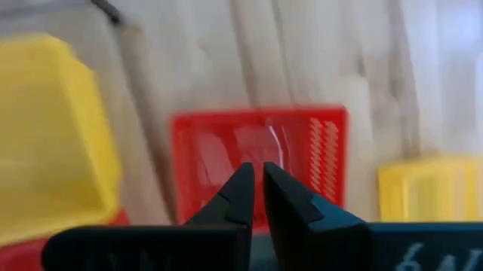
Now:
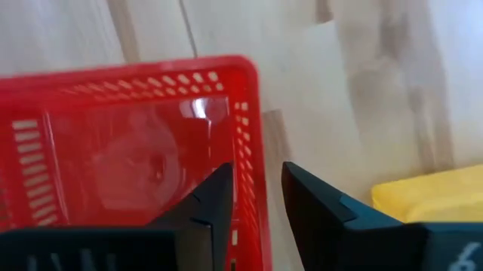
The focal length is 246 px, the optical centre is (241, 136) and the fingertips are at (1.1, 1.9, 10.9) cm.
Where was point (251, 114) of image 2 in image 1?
[340, 134]
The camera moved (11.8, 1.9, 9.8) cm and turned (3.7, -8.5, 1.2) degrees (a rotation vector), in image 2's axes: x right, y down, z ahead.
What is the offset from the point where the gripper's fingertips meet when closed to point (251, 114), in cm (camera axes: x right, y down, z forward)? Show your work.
Same point in image 1: (340, 134)
Lens distortion: small
Without the rotation = (340, 134) rotated by (-3.7, 8.5, -1.2) degrees = (386, 148)
Shift in x = 386 - 251 = 135 px
Pixels from centre = 386 - 241 = 145 px
Depth = (focal length · move right - pixels from centre · move ahead) / shift = (246 · 11.8 - 145 · 9.8) / 135 = (2902.8 - 1421) / 135 = 1481.8 / 135 = 11.0 cm
Right of the camera = (x - centre x) · depth / focal length = (251 - 241) · 11.0 / 246 = 0.4 cm
Down from the camera = (y - centre y) · depth / focal length = (114 - 136) · 11.0 / 246 = -1.0 cm
Offset = (right, down, depth) - fingertips = (0.4, -1.0, 11.0) - (1.1, 1.9, 10.9) = (-0.7, -2.9, 0.1) cm
Would the fingertips close on that exact spot? no
